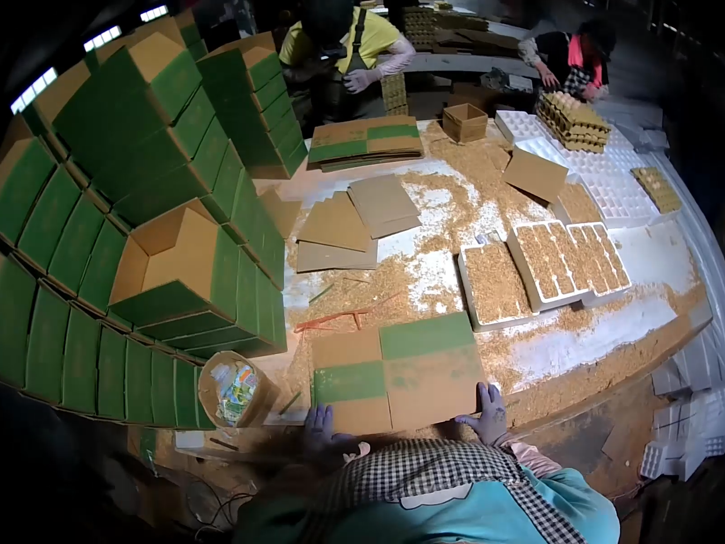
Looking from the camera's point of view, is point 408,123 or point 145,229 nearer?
point 145,229

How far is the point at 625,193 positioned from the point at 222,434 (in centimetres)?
187.4

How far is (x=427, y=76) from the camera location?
2578 mm

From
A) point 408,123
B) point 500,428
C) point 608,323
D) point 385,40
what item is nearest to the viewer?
point 500,428

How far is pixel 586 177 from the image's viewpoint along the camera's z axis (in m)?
0.813

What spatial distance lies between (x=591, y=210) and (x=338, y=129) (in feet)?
3.501

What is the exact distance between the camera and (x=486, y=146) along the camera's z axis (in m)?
1.038

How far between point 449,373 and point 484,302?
20.1 centimetres

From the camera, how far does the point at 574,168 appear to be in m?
0.840

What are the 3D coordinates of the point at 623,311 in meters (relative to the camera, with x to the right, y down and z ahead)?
(0.874, 0.137, 0.615)

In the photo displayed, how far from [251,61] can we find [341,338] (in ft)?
3.042

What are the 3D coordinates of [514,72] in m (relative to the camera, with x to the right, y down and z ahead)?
(1.365, -1.822, 1.759)

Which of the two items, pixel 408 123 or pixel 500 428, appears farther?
pixel 408 123

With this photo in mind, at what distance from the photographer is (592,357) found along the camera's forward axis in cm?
58.6

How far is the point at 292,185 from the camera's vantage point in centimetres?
108.1

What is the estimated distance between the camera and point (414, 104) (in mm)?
2670

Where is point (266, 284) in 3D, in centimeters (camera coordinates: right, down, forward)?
(-26.5, 3.6, 73.9)

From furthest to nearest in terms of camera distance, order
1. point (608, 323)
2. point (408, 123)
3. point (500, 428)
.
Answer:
point (408, 123), point (608, 323), point (500, 428)

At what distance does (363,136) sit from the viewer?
42.42 inches

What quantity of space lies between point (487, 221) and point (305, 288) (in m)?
0.633

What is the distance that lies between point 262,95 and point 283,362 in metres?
0.880

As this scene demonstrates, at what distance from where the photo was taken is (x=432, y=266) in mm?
811
